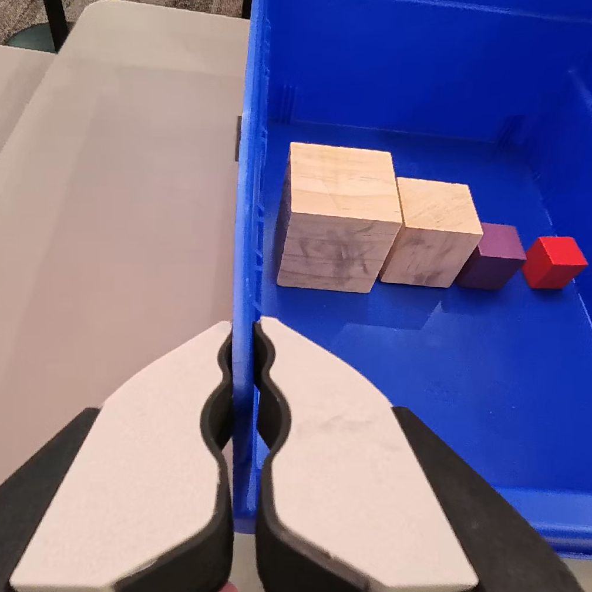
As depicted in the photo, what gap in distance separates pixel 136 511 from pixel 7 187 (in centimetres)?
26.9

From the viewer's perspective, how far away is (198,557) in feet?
0.204

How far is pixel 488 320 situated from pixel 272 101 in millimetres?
200

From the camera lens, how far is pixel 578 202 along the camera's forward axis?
304 millimetres

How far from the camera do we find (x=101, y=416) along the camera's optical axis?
85 mm

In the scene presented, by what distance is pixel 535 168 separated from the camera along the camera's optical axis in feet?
1.139

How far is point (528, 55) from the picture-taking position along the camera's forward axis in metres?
0.331

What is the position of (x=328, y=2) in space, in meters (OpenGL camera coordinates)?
(0.015, 0.164, -0.304)

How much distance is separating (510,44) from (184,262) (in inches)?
9.39

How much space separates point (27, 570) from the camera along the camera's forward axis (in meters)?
0.056

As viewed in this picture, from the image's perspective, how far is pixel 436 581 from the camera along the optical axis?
0.199 feet

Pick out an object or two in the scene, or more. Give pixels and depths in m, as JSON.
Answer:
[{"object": "red cube", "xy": [554, 262], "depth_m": 0.269}, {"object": "blue bin", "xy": [414, 58], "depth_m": 0.331}, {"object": "large wooden cube", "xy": [339, 217], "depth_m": 0.222}, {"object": "medium wooden cube", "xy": [433, 232], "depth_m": 0.242}, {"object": "purple cube", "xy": [495, 256], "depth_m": 0.259}]

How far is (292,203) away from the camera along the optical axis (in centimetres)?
22.0

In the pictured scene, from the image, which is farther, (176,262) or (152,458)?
(176,262)

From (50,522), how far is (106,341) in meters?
0.168

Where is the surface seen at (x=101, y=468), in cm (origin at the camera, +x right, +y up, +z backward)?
(-3.3, -2.9, -7.3)
